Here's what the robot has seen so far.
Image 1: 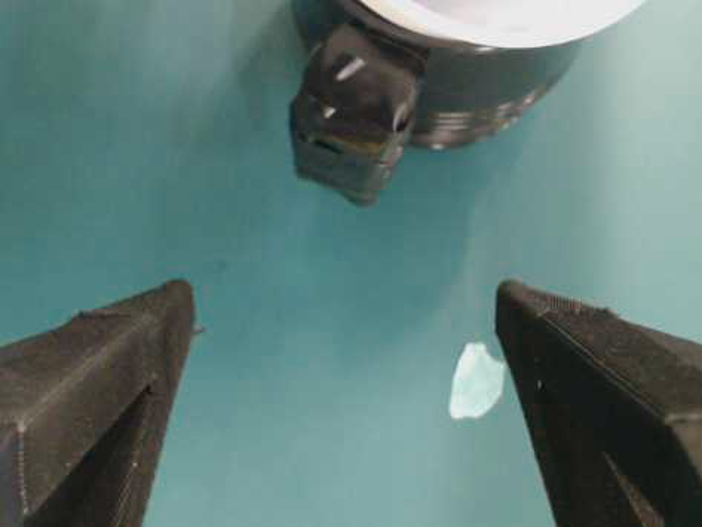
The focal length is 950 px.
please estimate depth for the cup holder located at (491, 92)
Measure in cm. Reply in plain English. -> About 20.1 centimeters from the camera.
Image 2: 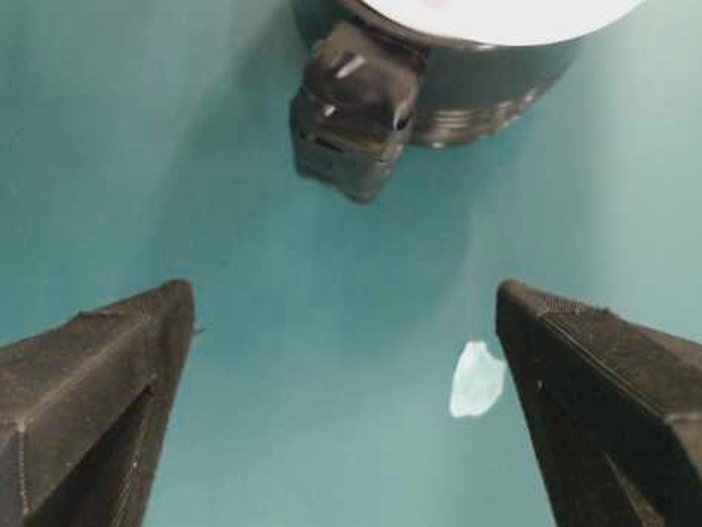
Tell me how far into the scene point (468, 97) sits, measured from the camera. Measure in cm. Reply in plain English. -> Close to 20.2 centimeters.
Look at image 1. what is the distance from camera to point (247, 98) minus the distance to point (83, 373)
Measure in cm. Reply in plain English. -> by 13.4 centimeters
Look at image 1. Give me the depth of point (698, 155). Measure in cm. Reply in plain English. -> Roughly 24.6 centimeters.
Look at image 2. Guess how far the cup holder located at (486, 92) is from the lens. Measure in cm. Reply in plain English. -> Its depth is about 20.1 centimeters.
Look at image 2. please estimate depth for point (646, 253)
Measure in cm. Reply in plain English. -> 23.9 centimeters.
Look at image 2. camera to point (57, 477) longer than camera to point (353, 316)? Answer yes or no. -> No
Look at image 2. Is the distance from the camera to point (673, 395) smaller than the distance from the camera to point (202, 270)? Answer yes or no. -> Yes
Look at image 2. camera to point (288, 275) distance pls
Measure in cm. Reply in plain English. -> Around 23.6 centimeters.
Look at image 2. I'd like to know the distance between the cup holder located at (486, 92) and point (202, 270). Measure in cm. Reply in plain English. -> About 8.4 centimeters.
